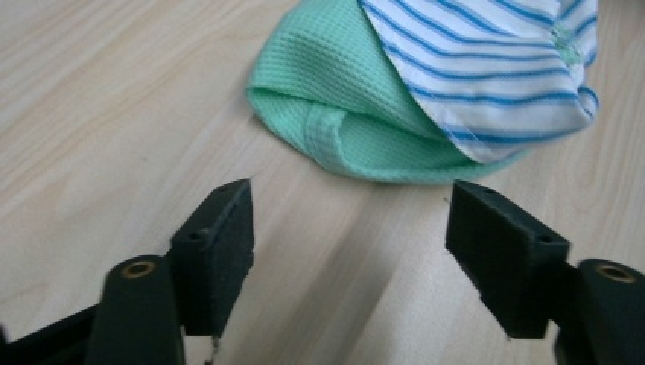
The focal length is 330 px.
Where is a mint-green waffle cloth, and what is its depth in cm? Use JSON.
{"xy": [330, 98], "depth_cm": 13.1}
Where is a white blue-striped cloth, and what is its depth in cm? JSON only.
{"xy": [492, 57], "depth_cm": 13.4}
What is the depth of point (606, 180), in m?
0.16
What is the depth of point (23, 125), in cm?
12.7
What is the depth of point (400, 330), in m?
0.12
